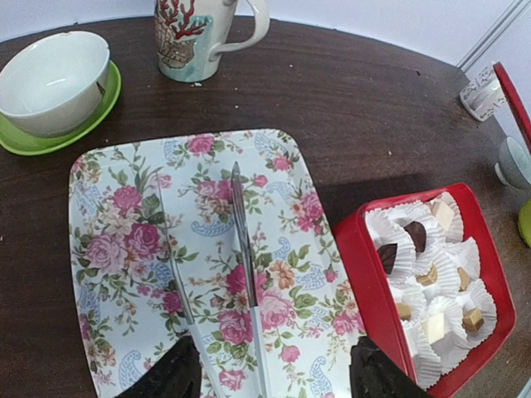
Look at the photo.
Operator: If this shot were displayed unmirrored, unlike a selfie preview, is the flowered mug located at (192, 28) on the right or left of the paper cup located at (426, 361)?
Robot: left
Operator: If the paper cup had been mistakenly moved to exactly where the flowered mug is, which way would it need to go back in the image, left or right?
Robot: right
Operator: In pixel coordinates with the origin at the top-left and y increasing downward, which has the smaller y value: the paper cup or the flowered mug?
Robot: the flowered mug
